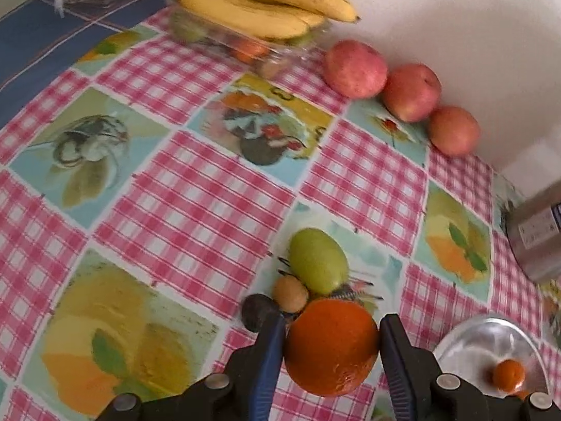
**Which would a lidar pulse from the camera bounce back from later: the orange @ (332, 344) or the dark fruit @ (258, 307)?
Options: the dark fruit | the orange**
the dark fruit

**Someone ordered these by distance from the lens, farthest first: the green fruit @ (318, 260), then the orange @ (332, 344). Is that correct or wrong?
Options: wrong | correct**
correct

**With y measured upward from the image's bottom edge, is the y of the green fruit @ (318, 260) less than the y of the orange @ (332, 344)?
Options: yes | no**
no

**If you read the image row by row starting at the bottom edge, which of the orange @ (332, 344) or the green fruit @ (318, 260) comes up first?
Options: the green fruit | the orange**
the orange

